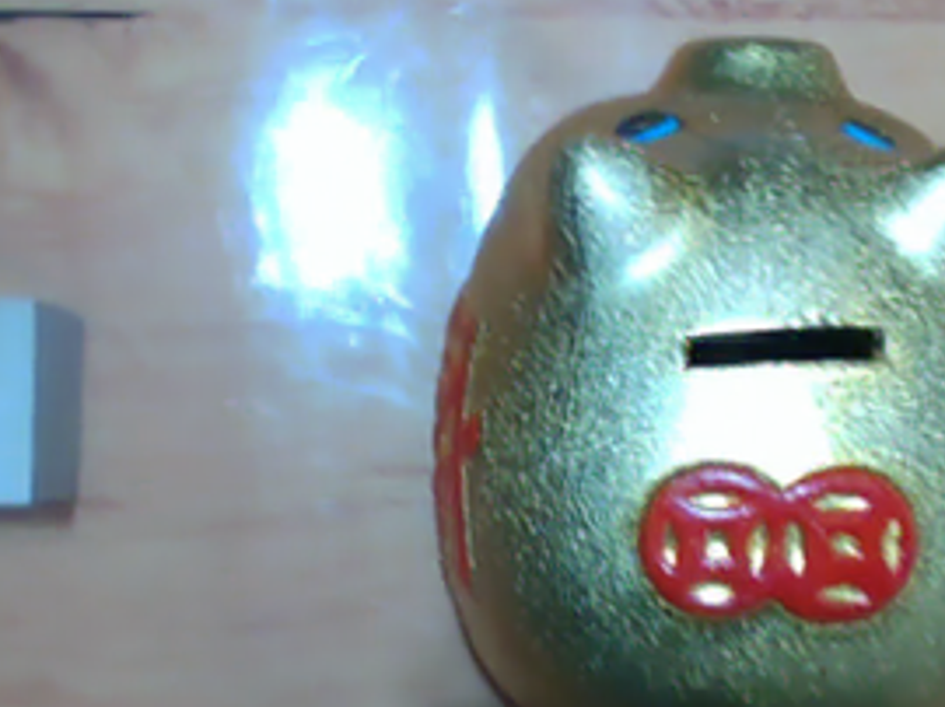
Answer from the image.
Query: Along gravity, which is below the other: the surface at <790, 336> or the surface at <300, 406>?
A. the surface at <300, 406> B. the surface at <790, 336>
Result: A.
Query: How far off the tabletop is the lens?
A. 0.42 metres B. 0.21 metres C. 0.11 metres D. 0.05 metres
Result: A.
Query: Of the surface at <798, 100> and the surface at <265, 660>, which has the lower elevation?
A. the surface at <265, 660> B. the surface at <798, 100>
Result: A.
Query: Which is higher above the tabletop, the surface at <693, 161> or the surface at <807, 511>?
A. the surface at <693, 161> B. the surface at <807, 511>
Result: B.
